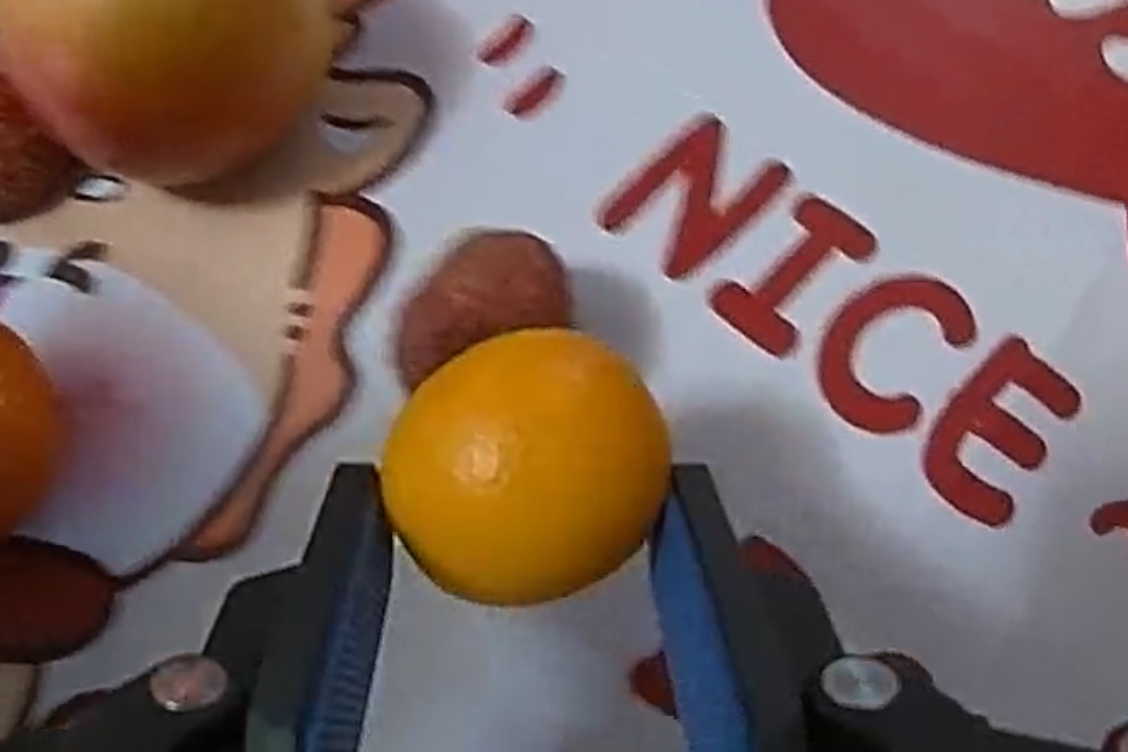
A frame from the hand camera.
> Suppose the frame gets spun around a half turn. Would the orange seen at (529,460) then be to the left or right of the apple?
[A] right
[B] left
B
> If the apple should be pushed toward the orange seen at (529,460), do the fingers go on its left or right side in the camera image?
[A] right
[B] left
B
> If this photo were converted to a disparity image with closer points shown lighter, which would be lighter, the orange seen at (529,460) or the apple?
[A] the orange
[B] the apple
A
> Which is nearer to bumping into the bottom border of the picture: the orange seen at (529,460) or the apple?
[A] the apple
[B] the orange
B
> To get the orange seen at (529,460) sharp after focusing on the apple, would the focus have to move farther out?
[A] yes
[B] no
B
